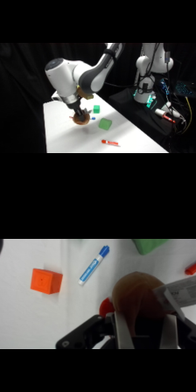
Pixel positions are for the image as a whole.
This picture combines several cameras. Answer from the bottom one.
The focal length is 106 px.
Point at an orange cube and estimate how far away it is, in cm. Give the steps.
Pixel: (45, 281)
Opposite edges: (43, 292), (48, 271)
Size in pixels = √((48 − 43)² + (292 − 271)²) = 22 px
Actual size ≈ 5.6 cm
Distance from the camera = focal length × actual size ÷ size in pixels = 106 × 5.6 ÷ 22 = 27.0 cm
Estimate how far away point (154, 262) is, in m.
0.27
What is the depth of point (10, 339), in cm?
37.5
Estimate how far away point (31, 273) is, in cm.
32.6
